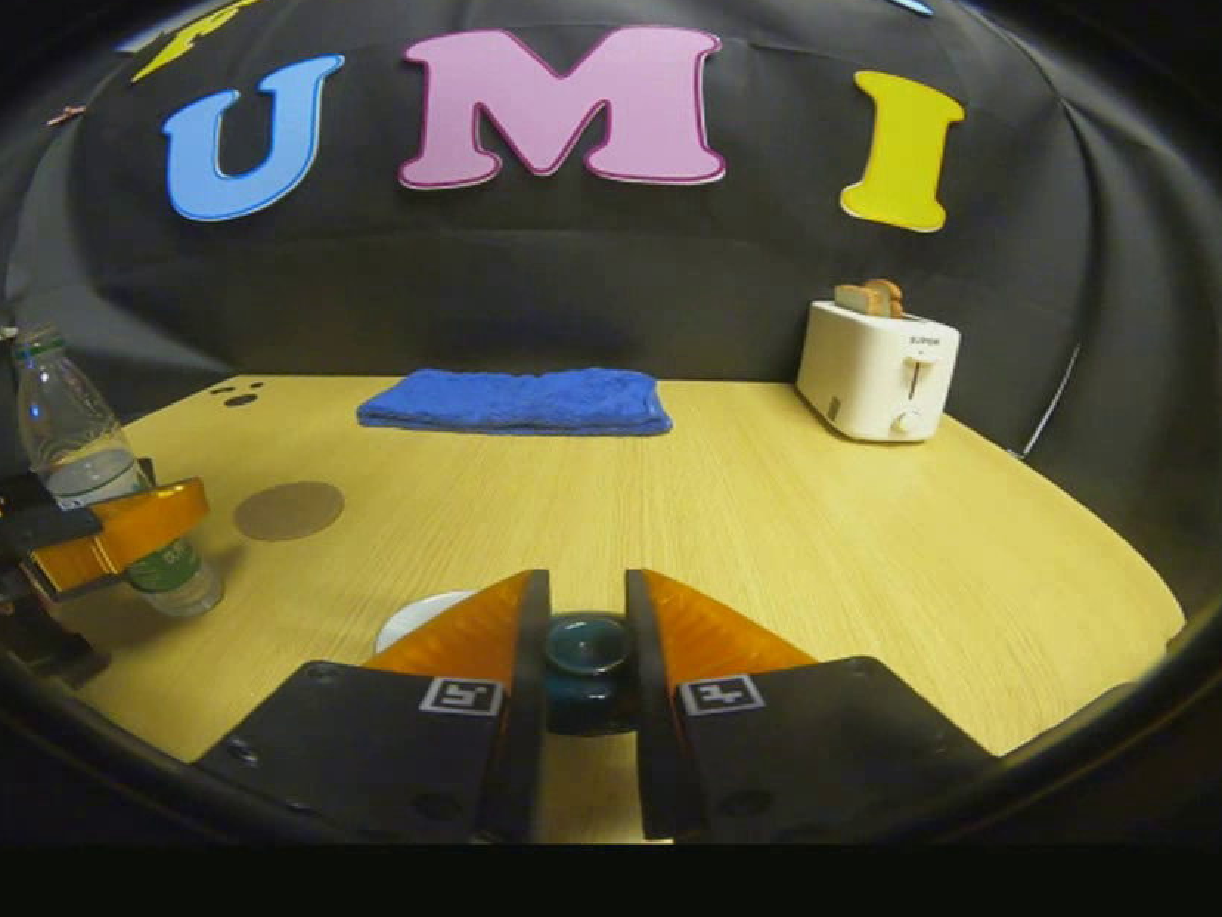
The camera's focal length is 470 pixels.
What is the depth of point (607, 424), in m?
0.53
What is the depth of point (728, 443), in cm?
49.7
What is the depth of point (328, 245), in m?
0.58
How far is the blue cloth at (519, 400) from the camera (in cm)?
60.4
